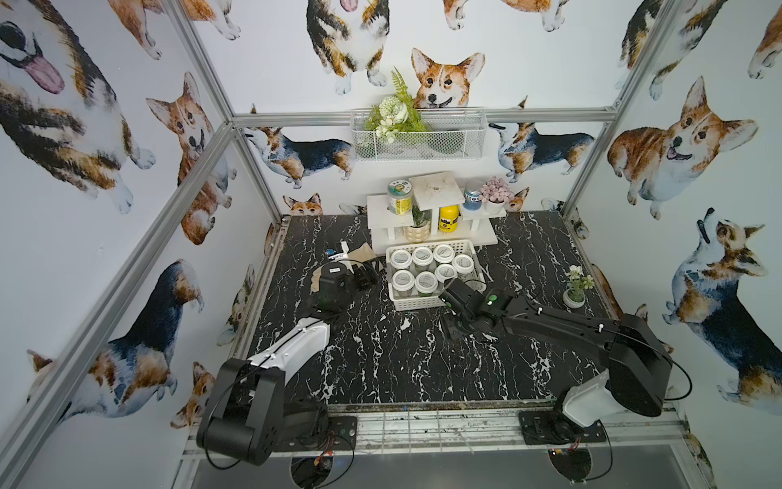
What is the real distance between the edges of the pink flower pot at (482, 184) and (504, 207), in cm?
9.9
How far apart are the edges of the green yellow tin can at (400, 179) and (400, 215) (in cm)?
11.6
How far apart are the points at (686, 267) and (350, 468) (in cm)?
94.2
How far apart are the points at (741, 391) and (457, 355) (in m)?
0.60
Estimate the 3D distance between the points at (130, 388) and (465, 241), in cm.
91.5
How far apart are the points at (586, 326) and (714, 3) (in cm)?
78.5
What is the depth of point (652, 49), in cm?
80.2
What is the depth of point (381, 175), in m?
1.11
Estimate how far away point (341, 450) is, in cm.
72.9
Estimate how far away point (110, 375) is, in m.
0.56
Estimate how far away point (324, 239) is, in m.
1.17
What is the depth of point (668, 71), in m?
0.79
